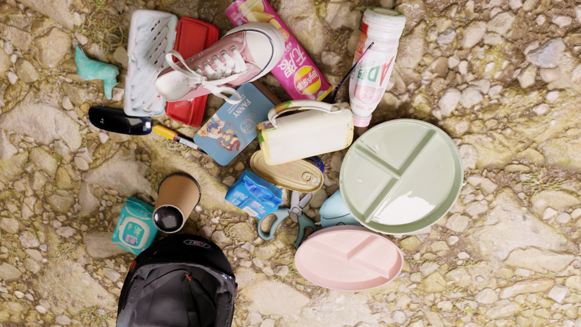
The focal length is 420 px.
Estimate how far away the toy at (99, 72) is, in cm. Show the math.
Edges: (74, 57), (118, 82)
True size across the view ≈ 9.8 cm
Size in the image = √((118 - 74)² + (82 - 57)²) = 51 px
Depth = focal length · true size / size in the image = 420 · 9.8 / 51 = 80.7 cm
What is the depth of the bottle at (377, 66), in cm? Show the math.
Edges: (387, 9), (357, 127)
True size across the view ≈ 20.6 cm
Size in the image = √((387 - 357)² + (127 - 9)²) = 122 px
Depth = focal length · true size / size in the image = 420 · 20.6 / 122 = 70.9 cm
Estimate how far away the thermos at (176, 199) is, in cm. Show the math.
Edges: (175, 173), (175, 232)
True size across the view ≈ 12.2 cm
Size in the image = 232 - 173 = 59 px
Depth = focal length · true size / size in the image = 420 · 12.2 / 59 = 86.8 cm
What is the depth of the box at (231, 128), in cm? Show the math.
Edges: (269, 89), (207, 154)
True size across the view ≈ 16.8 cm
Size in the image = √((269 - 207)² + (154 - 89)²) = 90 px
Depth = focal length · true size / size in the image = 420 · 16.8 / 90 = 78.4 cm
